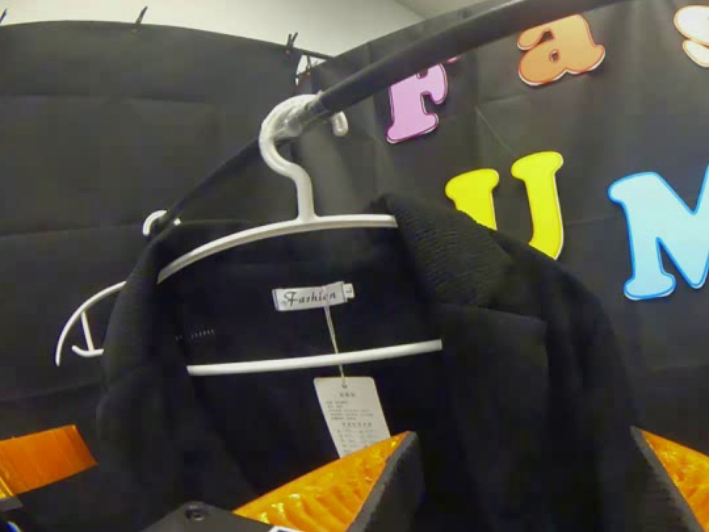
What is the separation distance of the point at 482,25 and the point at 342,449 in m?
0.30

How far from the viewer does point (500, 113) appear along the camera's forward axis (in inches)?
37.48

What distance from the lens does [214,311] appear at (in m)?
0.29

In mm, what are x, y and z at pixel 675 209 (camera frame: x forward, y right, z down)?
(653, 629, -134)

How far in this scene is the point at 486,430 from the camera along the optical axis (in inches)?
8.54

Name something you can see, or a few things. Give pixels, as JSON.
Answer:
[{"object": "hanger", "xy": [310, 223]}]

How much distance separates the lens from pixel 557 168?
84.5 centimetres

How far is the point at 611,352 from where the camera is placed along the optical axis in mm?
237

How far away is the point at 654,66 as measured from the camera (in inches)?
26.49

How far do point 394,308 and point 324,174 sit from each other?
1119 mm

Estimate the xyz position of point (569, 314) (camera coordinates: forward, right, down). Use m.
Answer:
(0.234, 0.131, 0.036)

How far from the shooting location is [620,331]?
0.72 meters

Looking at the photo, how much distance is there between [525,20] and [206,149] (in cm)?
148.7

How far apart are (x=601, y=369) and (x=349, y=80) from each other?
262 millimetres

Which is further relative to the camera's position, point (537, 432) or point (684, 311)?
point (684, 311)

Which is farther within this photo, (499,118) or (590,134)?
(499,118)

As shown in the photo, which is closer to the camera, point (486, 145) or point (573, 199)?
point (573, 199)

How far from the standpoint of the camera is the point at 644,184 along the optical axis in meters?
0.70
